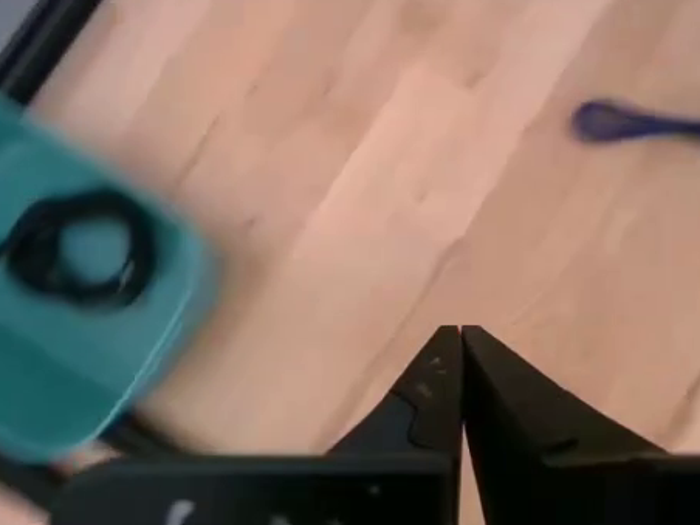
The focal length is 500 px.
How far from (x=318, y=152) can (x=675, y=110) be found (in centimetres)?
25.2

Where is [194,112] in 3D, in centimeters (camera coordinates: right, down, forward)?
(-10.4, -10.2, 35.4)

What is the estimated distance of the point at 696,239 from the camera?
31.7 centimetres

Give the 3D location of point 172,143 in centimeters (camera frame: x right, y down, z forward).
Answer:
(-11.8, -8.1, 35.4)

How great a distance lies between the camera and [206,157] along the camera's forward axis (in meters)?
0.351

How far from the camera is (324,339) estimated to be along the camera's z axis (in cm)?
33.5

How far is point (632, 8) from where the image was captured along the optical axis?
1.093ft

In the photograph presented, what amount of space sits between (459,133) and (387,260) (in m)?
0.100

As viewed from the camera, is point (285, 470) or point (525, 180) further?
point (525, 180)

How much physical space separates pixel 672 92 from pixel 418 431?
1.222 ft

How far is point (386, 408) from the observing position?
0.067 meters

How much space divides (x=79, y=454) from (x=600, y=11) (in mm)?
454

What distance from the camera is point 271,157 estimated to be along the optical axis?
0.347 metres

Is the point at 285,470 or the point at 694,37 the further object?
the point at 694,37

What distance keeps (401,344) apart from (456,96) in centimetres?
17.3

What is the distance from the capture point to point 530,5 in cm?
34.0

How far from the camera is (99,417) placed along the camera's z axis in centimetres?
30.0

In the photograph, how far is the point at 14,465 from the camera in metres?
0.335

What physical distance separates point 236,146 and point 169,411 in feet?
0.589

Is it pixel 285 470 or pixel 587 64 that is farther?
pixel 587 64

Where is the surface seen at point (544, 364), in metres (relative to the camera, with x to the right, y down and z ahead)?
(0.129, 0.068, 0.321)
